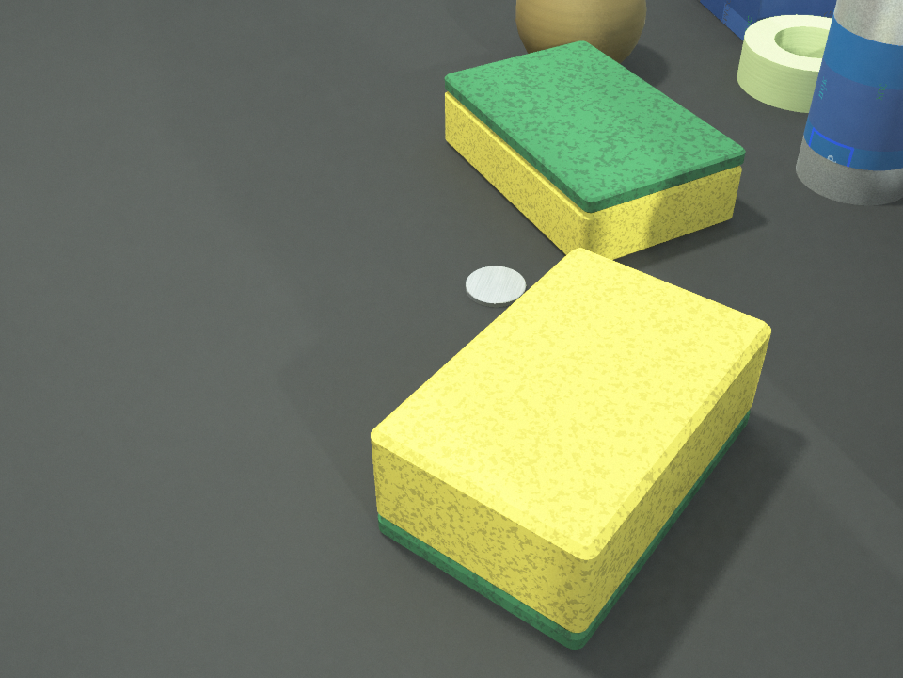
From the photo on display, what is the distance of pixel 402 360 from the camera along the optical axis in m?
0.311

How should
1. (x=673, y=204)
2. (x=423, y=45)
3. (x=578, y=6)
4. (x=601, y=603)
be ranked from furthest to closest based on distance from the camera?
1. (x=423, y=45)
2. (x=578, y=6)
3. (x=673, y=204)
4. (x=601, y=603)

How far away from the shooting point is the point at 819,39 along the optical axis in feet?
1.475

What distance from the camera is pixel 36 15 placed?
51.1 centimetres

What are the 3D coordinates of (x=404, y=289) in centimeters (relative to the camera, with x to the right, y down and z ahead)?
(-1.6, -1.7, 33.8)

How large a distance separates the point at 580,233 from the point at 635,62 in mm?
165

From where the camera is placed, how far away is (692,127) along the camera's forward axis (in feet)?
1.178

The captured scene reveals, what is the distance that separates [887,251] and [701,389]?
14.6 centimetres

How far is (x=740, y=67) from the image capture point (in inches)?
17.51

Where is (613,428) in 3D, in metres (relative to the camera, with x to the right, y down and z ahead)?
(0.038, 0.021, 0.237)

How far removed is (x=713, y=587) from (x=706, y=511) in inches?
0.94

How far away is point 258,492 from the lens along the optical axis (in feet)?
0.890

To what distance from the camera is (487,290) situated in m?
0.334

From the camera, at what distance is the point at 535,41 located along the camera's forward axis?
0.429 meters

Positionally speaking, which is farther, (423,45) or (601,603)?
(423,45)

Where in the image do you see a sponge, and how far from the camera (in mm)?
(592,150), 348 mm

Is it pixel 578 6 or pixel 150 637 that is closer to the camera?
pixel 150 637

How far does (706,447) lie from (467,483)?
7.0 cm
